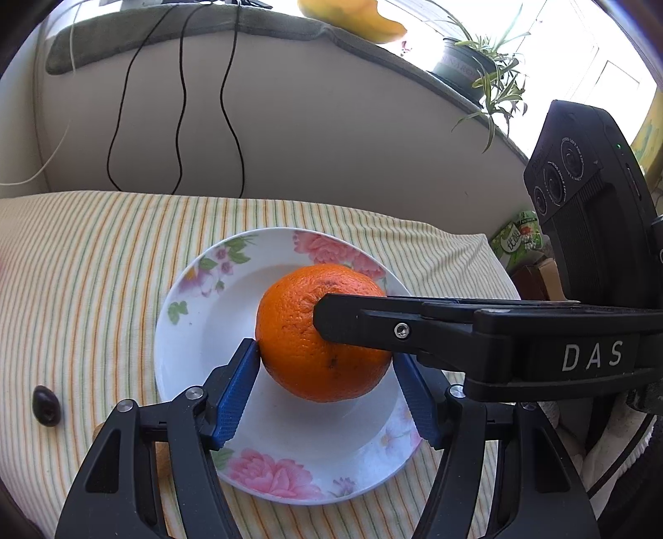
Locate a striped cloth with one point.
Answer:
[83,270]

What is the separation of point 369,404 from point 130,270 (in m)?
0.194

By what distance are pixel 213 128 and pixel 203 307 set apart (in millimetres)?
288

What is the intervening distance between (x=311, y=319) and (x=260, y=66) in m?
0.330

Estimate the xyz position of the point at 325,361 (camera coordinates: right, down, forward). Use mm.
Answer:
(-1, 33, 94)

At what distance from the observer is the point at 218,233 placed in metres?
0.199

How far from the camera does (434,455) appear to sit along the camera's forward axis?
0.147m

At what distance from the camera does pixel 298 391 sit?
101 millimetres

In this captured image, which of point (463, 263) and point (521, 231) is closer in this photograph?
point (463, 263)

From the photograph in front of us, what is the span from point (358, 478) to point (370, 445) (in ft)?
0.080

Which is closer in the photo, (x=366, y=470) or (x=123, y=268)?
(x=366, y=470)

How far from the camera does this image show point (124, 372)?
0.364 feet

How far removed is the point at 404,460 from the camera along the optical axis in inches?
4.42

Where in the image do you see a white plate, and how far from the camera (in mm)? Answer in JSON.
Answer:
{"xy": [199, 323], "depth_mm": 131}

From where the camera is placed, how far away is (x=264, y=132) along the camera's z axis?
1.081ft

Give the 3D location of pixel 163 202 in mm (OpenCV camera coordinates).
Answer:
(-151, -67, 193)

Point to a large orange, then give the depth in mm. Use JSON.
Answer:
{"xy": [297, 338], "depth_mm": 95}

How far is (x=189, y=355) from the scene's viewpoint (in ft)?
0.385

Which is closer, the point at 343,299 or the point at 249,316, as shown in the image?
the point at 343,299

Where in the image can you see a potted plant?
(476, 66)

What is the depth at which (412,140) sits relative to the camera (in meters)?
0.389
